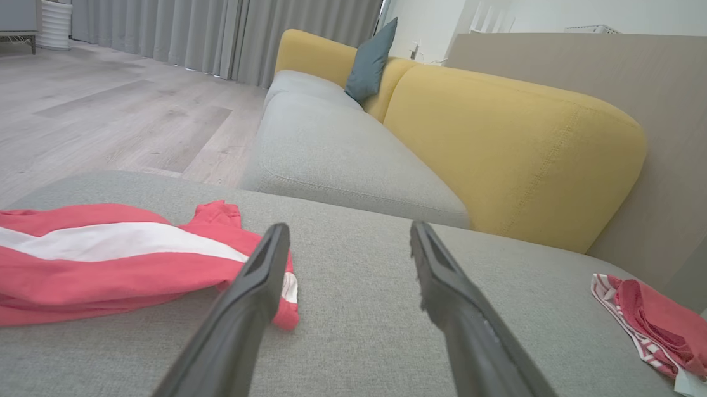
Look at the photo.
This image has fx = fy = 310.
Tell me the distance from the viewpoint to the blue-grey pillow at pixel column 369, row 62.
(A) 133.0 cm (B) 187.3 cm (C) 67.1 cm (D) 94.5 cm
Answer: (B) 187.3 cm
Find the distance between point column 338, row 61 and the camera.
(A) 393.1 cm (B) 270.8 cm (C) 186.6 cm (D) 128.5 cm
Answer: (B) 270.8 cm
What's the depth to point column 6, row 83?
(A) 148.6 cm (B) 91.9 cm
Answer: (A) 148.6 cm
